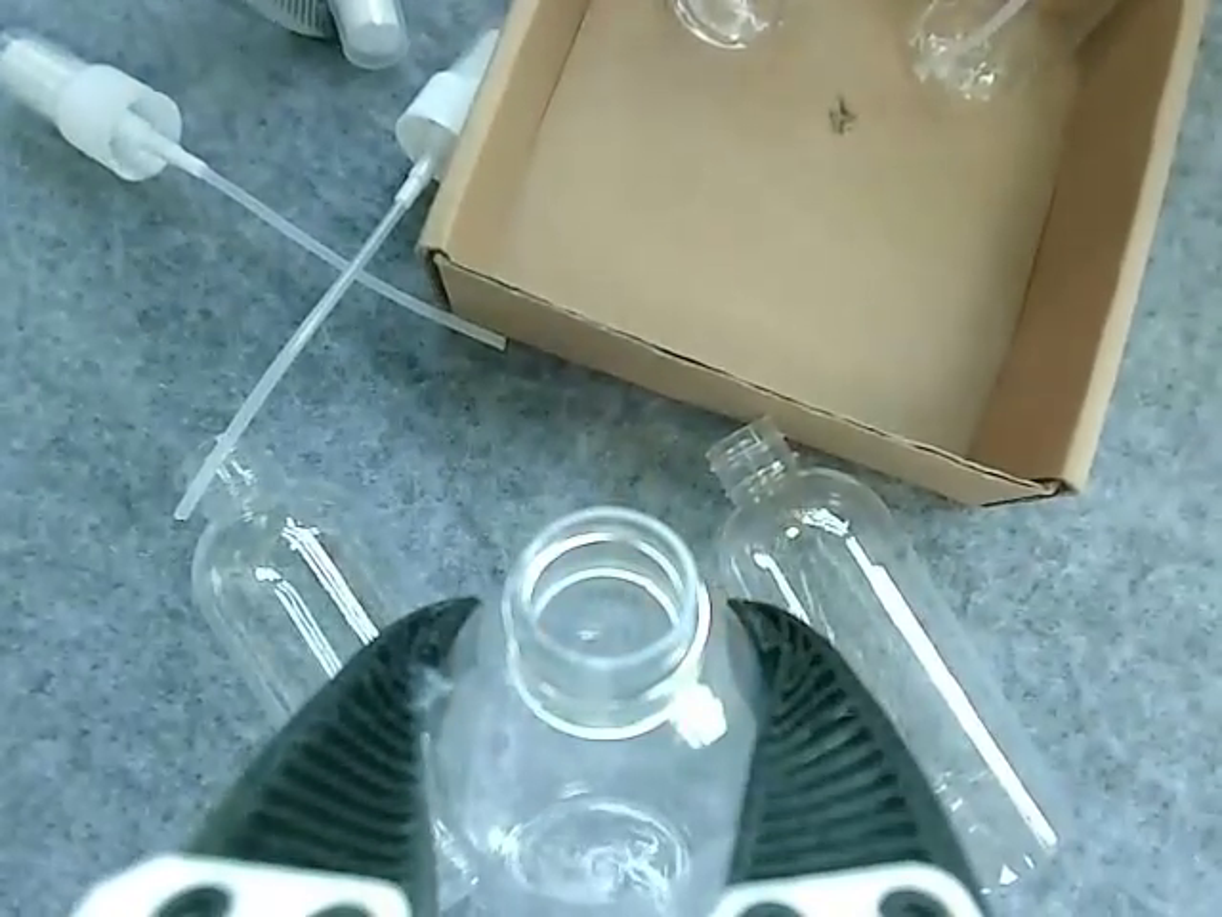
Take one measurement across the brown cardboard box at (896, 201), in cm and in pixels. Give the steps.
Actual size: about 15.4 cm
Edge pixels: (481, 93), (1143, 266)
Size in the image = sqrt((1143 - 481)^2 + (266 - 93)^2) = 684 px
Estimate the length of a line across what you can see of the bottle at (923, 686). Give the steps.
Actual size: about 13.1 cm
Edge pixels: (716, 444), (1057, 841)
Size in the image = sqrt((1057 - 716)^2 + (841 - 444)^2) = 523 px
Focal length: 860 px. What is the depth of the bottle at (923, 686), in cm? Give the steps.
Depth = focal length * actual size / size in the image = 860 * 13.1 / 523 = 21.5 cm
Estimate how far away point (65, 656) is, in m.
0.205
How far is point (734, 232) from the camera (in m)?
0.234
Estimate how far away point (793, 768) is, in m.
0.092
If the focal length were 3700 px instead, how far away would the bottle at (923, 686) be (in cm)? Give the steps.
Depth = focal length * actual size / size in the image = 3700 * 13.1 / 523 = 92.7 cm
